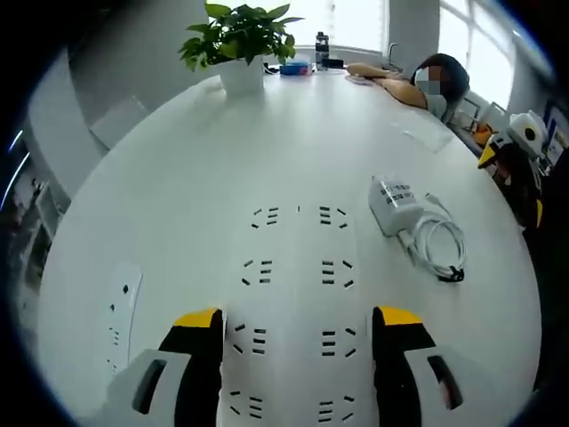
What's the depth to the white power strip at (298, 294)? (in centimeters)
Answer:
Approximately 10.6cm
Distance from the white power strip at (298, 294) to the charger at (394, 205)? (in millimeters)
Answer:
Approximately 100mm
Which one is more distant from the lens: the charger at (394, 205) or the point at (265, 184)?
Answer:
The point at (265, 184)
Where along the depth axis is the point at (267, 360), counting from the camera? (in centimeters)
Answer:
Approximately 7.7cm
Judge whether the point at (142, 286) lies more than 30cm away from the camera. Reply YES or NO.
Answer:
NO
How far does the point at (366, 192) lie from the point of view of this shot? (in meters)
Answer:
Approximately 0.190m
